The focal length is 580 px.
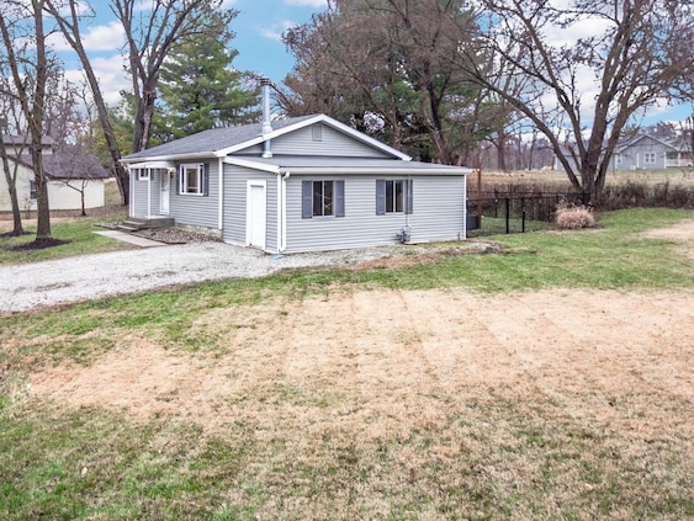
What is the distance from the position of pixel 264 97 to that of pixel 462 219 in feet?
23.6

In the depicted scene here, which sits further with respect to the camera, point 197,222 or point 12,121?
point 12,121

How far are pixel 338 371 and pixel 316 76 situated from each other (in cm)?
2589

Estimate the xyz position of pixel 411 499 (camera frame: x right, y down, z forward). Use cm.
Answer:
(41, 152, 367)

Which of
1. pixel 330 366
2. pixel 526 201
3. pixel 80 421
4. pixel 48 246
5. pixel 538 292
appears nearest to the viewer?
pixel 80 421

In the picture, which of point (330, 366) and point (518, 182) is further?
point (518, 182)

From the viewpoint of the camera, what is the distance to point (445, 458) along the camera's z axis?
13.6 feet

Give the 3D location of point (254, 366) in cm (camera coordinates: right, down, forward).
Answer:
(-100, 114, 621)

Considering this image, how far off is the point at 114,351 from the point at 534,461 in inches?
193

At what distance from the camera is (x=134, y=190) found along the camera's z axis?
74.1ft

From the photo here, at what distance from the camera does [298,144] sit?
58.2ft

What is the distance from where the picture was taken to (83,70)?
2876 cm

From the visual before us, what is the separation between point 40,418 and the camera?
507cm

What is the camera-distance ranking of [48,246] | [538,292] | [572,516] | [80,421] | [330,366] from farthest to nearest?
[48,246]
[538,292]
[330,366]
[80,421]
[572,516]

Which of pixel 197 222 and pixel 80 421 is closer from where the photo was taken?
pixel 80 421

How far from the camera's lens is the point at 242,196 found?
15629 millimetres

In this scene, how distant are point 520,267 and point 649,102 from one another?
1512 cm

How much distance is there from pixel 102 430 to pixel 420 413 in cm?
266

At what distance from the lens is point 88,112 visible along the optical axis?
34.2m

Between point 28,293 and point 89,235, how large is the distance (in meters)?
8.99

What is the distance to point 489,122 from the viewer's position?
29.5 m

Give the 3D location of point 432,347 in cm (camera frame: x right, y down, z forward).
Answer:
(99, 102, 671)

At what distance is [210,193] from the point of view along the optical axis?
17.2 metres
